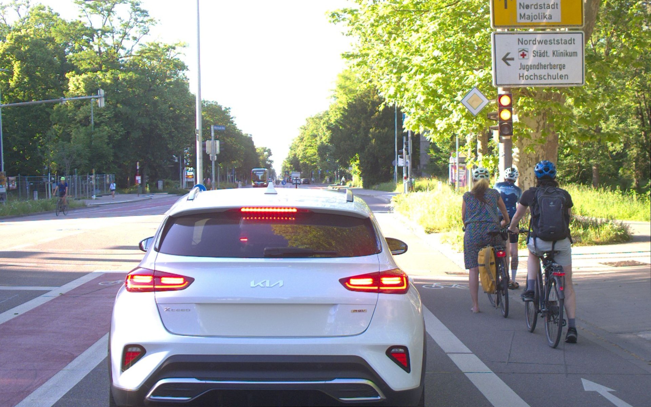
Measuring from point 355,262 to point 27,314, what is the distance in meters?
7.89

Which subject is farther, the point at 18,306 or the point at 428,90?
the point at 428,90

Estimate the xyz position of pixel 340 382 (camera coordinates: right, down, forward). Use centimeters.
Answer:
(9, 95, 609)

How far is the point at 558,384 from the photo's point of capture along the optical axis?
906 cm

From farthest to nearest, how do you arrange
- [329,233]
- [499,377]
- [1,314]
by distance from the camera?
[1,314] → [499,377] → [329,233]

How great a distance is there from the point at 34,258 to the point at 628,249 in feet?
37.6

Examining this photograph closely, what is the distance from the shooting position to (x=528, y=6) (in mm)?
22139

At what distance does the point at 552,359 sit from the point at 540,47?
12797mm

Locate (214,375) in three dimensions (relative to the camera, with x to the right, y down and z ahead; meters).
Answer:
(-0.59, 0.94, 6.23)

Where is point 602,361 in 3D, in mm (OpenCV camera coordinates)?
(2470, 1424, 10287)

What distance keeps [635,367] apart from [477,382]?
66.2 inches

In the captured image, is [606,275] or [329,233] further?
[606,275]

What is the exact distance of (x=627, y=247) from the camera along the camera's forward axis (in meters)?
23.5

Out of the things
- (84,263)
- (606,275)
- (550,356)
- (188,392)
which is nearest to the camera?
(188,392)

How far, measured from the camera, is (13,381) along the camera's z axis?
902 centimetres

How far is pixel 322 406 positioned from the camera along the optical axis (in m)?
6.13

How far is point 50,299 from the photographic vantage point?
585 inches

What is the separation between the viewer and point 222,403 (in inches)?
239

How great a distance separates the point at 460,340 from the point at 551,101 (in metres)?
15.0

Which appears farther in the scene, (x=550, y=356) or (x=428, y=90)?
(x=428, y=90)

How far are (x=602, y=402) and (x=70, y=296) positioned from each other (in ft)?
29.3

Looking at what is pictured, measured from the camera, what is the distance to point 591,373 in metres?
9.65

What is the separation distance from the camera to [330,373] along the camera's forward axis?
6070mm
